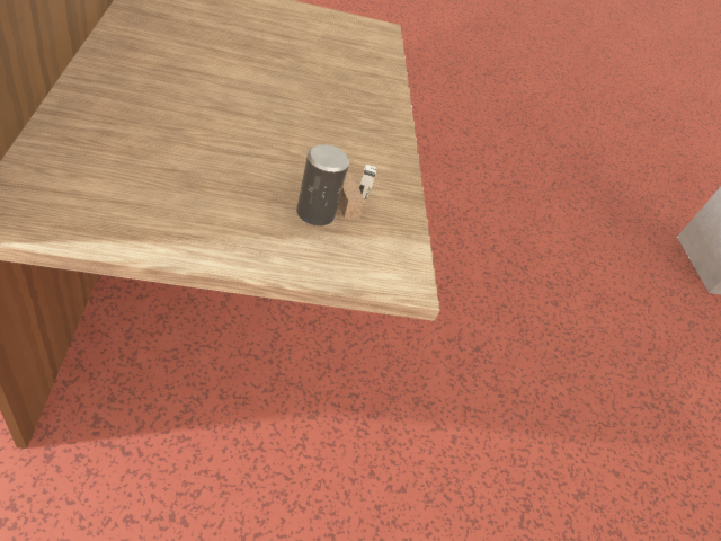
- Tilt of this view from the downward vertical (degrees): 45
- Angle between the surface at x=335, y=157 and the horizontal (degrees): 0
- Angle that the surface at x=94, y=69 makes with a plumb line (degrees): 90
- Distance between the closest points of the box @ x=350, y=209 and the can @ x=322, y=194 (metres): 0.014
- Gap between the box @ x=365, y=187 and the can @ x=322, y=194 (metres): 0.065
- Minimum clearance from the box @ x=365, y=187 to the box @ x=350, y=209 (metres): 0.011
